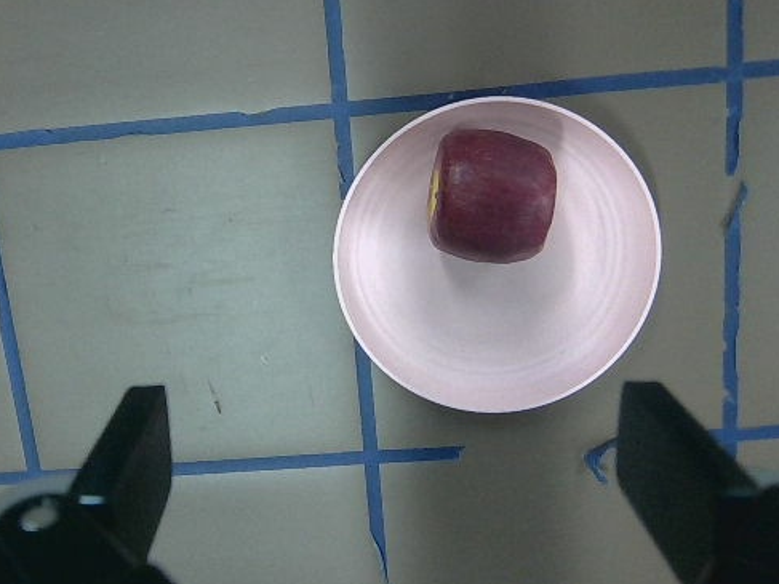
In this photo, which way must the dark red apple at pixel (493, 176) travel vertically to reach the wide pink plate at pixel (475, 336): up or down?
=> down
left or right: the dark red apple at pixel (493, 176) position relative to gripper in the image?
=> right
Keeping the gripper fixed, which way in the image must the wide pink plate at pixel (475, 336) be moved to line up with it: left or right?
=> left
